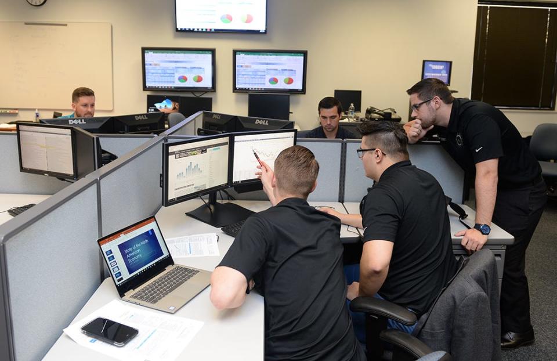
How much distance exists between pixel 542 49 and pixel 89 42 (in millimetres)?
5508

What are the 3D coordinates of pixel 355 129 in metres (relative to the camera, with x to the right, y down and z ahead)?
(0.62, -0.41, 3.89)

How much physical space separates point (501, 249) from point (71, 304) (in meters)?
1.90

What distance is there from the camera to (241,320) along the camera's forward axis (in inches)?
57.7

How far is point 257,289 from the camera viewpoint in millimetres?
1649

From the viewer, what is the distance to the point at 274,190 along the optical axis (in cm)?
166

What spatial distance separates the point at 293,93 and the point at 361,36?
1.01m

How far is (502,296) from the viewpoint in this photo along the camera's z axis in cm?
248

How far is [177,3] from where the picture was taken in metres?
5.31

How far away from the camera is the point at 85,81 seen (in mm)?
5480

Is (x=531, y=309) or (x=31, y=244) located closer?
(x=31, y=244)

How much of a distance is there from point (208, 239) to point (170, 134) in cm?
82

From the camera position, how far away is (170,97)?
548cm

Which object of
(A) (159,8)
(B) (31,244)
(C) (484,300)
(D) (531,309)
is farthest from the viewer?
(A) (159,8)

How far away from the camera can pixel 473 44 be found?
5605mm

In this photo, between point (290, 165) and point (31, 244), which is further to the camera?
point (290, 165)

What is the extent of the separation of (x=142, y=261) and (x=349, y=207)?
1337mm

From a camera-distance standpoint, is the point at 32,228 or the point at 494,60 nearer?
the point at 32,228

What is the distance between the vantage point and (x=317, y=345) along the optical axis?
4.56ft

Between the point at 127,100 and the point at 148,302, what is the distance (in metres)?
4.43

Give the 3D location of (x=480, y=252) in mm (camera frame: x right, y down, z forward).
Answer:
(716, 255, 1720)

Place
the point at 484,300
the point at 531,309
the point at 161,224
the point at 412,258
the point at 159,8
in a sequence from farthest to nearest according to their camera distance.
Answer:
the point at 159,8 → the point at 531,309 → the point at 161,224 → the point at 412,258 → the point at 484,300

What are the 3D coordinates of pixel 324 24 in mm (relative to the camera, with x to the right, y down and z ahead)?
(517, -1774, 5492)
